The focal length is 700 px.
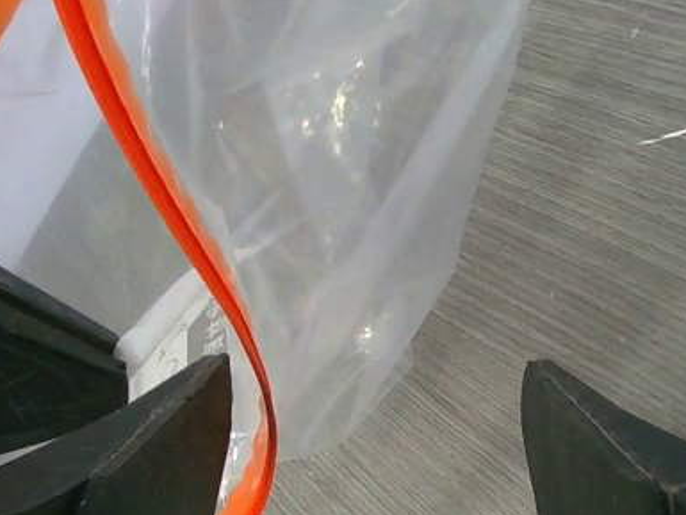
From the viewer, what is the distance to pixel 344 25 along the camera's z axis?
42.0 centimetres

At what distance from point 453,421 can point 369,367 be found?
2.07 inches

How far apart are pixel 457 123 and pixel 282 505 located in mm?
205

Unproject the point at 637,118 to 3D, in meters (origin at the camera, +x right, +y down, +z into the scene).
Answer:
(0.124, -0.059, 0.290)

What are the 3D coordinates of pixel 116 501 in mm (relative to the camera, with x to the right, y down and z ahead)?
(-28, 31, 88)

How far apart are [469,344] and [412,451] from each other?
0.174 ft

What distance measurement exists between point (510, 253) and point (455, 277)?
28 millimetres

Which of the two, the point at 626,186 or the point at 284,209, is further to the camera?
the point at 284,209

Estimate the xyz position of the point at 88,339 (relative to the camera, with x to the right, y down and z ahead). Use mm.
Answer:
(-53, 17, 150)

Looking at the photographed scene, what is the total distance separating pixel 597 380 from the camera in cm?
26.3

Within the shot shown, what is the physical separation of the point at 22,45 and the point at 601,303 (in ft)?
1.606

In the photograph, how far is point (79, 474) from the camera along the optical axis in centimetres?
8.5

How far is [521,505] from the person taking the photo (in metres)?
0.264

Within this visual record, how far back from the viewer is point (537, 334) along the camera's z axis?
284 millimetres

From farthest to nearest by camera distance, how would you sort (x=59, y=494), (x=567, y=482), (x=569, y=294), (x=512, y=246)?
(x=512, y=246) > (x=569, y=294) > (x=567, y=482) > (x=59, y=494)

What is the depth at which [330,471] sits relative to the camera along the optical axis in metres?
0.325

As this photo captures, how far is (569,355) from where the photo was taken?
27.3cm

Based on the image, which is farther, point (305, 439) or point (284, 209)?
point (284, 209)

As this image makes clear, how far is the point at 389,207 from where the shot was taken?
35.5 centimetres

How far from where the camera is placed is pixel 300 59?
43.5cm

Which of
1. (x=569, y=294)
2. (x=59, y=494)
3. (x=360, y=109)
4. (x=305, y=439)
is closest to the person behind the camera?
(x=59, y=494)

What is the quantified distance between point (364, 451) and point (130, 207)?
27.9cm

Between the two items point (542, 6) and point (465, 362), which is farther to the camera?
point (542, 6)
